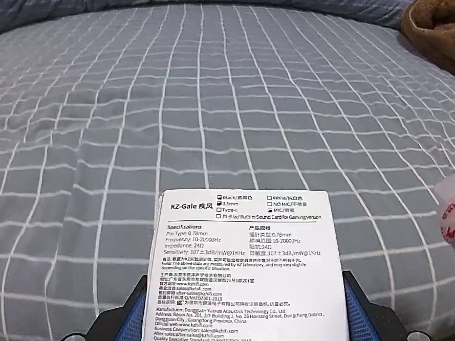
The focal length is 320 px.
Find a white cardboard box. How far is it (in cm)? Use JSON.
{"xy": [246, 289], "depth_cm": 10.2}
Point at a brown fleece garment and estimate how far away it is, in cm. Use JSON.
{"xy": [451, 28], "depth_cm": 58.8}
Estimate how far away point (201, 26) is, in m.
0.66
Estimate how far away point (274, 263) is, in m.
0.11
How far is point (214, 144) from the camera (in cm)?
34.4
